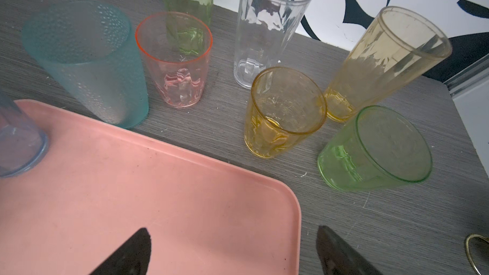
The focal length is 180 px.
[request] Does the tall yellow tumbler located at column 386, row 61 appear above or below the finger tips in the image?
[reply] The tall yellow tumbler located at column 386, row 61 appears above the finger tips in the image.
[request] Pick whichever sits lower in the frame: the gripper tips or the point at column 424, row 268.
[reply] In the frame, the point at column 424, row 268 appears lower than the gripper tips.
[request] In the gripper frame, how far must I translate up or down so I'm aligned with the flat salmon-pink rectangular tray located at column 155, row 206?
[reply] Move the gripper 74 millimetres down.
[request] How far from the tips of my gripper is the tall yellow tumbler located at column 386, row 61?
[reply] The gap is 245 millimetres.
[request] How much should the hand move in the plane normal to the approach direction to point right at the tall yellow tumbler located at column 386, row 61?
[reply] Move the gripper 179 millimetres right and 62 millimetres up.
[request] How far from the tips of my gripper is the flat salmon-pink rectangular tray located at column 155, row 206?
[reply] The gap is 142 millimetres.
